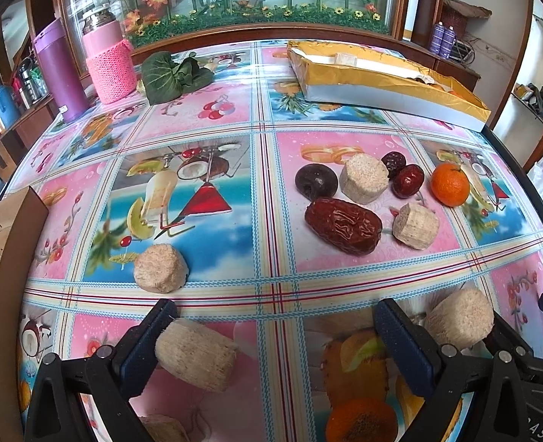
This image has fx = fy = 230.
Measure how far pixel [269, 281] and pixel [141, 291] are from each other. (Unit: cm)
about 7.6 cm

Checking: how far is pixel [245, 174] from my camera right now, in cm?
about 16.7 cm

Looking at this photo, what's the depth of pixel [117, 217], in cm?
about 15.0 cm

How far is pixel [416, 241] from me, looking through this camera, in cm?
about 11.8 cm

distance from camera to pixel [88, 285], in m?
about 0.117 m

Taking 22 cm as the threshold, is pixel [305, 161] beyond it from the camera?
no

